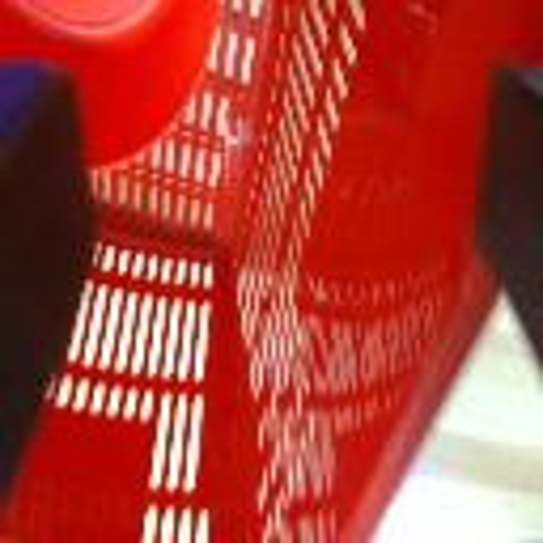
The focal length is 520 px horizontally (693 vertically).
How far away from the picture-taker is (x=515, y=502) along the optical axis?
0.377 metres

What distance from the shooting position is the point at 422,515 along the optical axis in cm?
36.6

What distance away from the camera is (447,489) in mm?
365

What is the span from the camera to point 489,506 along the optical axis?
0.374 metres

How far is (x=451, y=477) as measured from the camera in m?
0.364

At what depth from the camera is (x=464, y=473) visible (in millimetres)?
365

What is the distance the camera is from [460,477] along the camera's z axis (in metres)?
0.365
